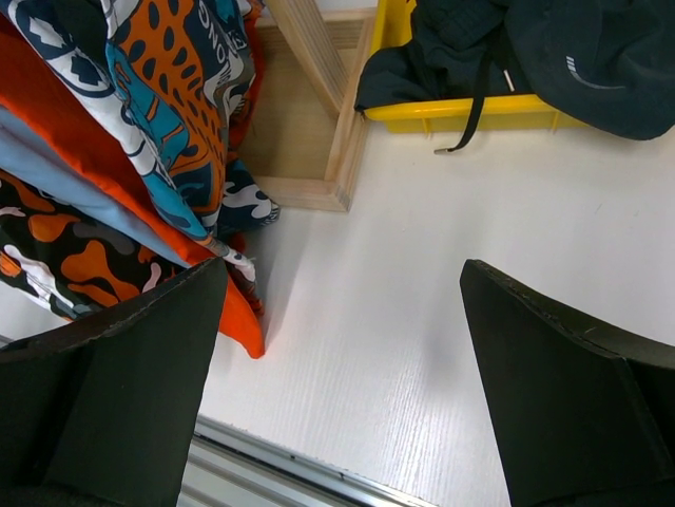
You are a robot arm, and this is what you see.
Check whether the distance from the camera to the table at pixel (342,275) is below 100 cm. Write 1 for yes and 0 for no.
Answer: 1
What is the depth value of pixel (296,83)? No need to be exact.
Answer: 55 cm.
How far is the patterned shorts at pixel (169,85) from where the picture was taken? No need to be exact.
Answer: 25 cm.
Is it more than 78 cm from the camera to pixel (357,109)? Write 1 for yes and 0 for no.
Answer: 0
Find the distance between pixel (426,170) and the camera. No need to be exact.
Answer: 45 cm.
